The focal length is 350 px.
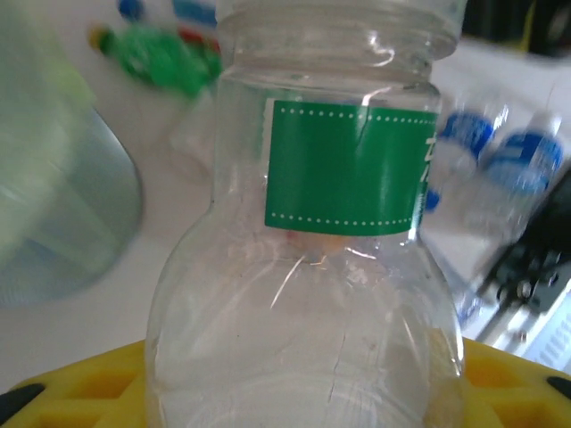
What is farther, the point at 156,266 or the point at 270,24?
the point at 156,266

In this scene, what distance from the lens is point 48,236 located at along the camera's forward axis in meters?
0.251

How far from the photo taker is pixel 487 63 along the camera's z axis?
46.9 centimetres

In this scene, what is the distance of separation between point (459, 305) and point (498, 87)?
0.293m

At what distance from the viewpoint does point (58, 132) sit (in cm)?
18.4

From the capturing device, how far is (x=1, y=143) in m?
0.144

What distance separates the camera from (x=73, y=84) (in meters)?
0.209

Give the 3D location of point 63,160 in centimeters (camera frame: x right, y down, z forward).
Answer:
(-12.1, -2.9, 18.9)

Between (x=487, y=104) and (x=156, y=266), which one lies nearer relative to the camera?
(x=156, y=266)

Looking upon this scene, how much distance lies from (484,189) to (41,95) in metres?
0.444

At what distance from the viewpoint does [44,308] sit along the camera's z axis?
0.376 metres

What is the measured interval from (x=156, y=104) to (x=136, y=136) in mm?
49

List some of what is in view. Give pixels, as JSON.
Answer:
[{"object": "green label", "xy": [343, 169]}]

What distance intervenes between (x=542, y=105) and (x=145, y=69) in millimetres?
501

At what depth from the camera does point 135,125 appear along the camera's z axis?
0.432 meters

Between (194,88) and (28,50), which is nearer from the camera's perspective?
(28,50)

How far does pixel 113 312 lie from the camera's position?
0.377 metres

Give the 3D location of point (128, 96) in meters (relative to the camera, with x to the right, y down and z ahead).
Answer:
(-0.200, -0.148, 0.441)
